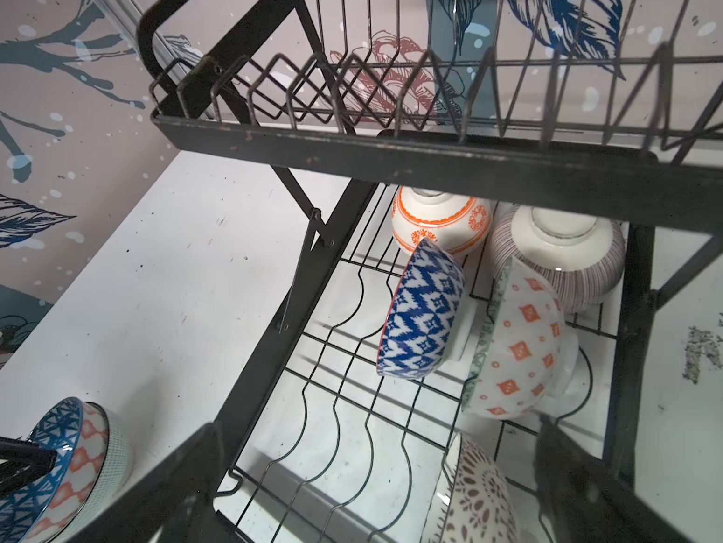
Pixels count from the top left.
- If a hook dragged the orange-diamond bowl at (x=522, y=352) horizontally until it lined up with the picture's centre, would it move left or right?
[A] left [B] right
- A
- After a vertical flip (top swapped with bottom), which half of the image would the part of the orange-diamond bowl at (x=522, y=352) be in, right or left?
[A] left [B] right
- B
